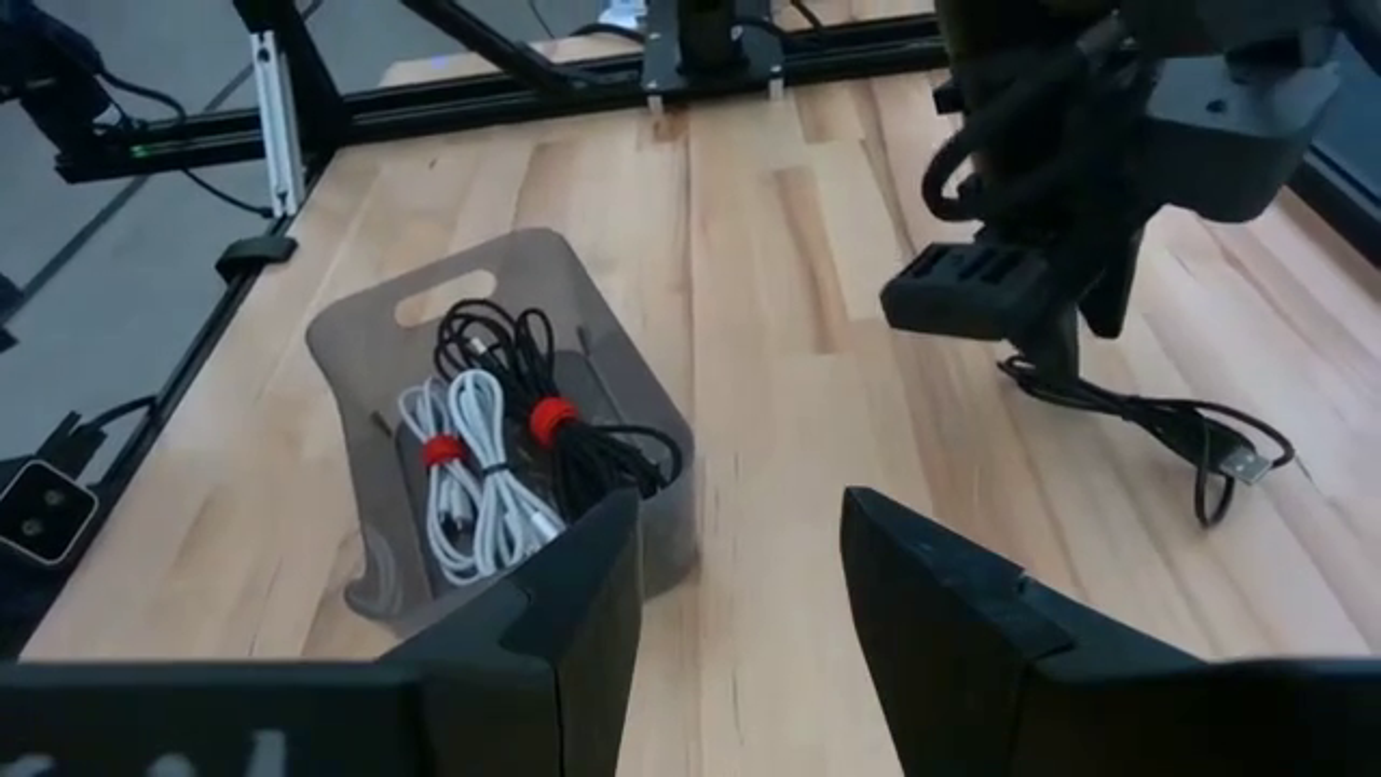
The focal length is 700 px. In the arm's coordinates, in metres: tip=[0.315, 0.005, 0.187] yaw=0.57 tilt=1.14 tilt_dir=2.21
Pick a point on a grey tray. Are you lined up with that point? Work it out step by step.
Grey tray: pixel (367, 324)
Where the gripper would land if lowered straight down: below the picture
Offset right in the picture ≈ -0.195 m
Offset up in the picture ≈ 0.216 m
Picture right, in the arm's axes = (cos(yaw), sin(yaw)) = (cos(0.57), sin(0.57)) = (0.842, 0.540)
Picture up, in the arm's axes = (-sin(yaw), cos(yaw)) = (-0.540, 0.842)
Move = offset right × picture right + offset up × picture up = -0.195 × (0.842, 0.540) + 0.216 × (-0.540, 0.842) = (-0.281, 0.077) m
New position = tip + move = (0.315, 0.005) + (-0.281, 0.077) = (0.034, 0.082) m
Distance to move = √((-0.281)² + 0.077²) = 0.291 m
Lined up (within 0.02 m)? 0.291 ≥ 0.02, so no
